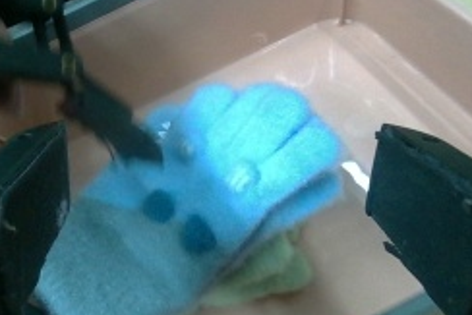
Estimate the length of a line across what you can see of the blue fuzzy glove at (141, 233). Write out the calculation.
True size ≈ 12.1 cm
Endpoints: (47, 306), (306, 107)
Size in the image = √((306 − 47)² + (306 − 107)²) = 327 px
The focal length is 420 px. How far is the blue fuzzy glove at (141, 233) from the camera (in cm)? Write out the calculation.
Depth = focal length × true size ÷ size in the image = 420 × 12.1 ÷ 327 = 15.5 cm
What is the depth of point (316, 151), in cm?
15.4
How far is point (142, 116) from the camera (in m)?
0.279
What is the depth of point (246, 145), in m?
0.167
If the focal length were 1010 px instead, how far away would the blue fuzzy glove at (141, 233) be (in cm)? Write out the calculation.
Depth = focal length × true size ÷ size in the image = 1010 × 12.1 ÷ 327 = 37.4 cm
